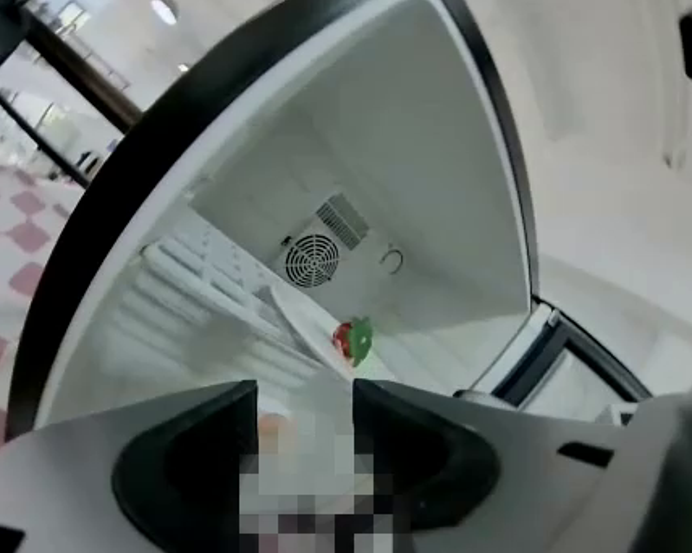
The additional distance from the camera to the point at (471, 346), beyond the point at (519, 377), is 5.5 cm.
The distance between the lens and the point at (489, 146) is 14.5 cm.
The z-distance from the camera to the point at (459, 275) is 35.0 cm.
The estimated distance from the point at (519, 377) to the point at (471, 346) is 7.4 cm.
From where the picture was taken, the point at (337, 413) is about 38.2 cm away.
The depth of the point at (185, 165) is 6.9 cm.
